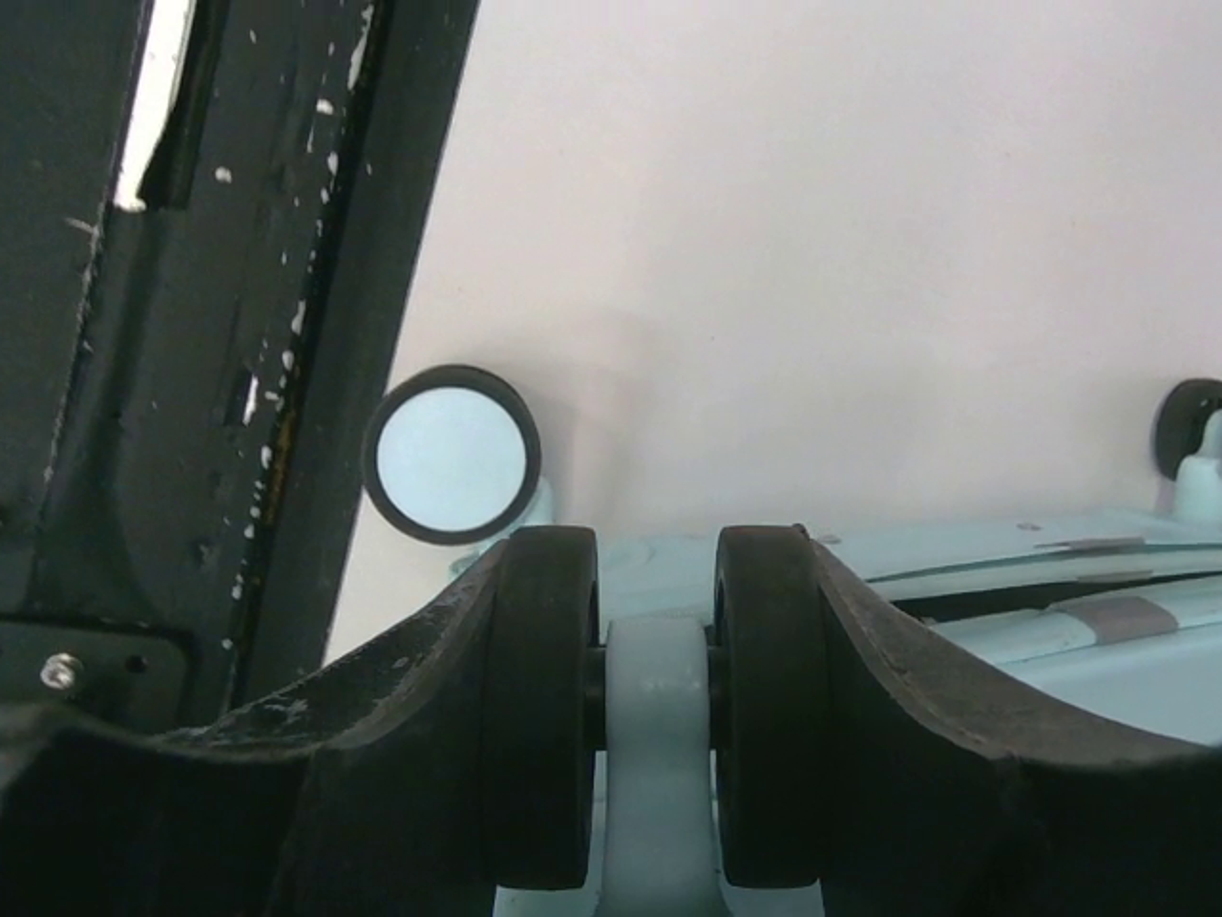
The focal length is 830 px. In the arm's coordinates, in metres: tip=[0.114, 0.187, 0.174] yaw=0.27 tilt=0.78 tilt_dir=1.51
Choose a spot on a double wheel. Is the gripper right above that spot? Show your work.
Double wheel: pixel (556, 688)
Where the gripper would land: (661, 552)
Gap right in the picture ≈ -0.028 m
Gap up in the picture ≈ -0.003 m
Picture right, in the arm's axes = (cos(yaw), sin(yaw)) = (cos(0.27), sin(0.27)) = (0.964, 0.267)
Picture up, in the arm's axes = (-sin(yaw), cos(yaw)) = (-0.267, 0.964)
Move = gap right × picture right + gap up × picture up = -0.028 × (0.964, 0.267) + (-0.003) × (-0.267, 0.964) = (-0.026, -0.010) m
Target = tip + move = (0.114, 0.187) + (-0.026, -0.010) = (0.088, 0.177) m
Length of the move = √((-0.026)² + (-0.010)²) = 0.028 m
Lined up (within 0.02 m)? 0.028 ≥ 0.02, so no
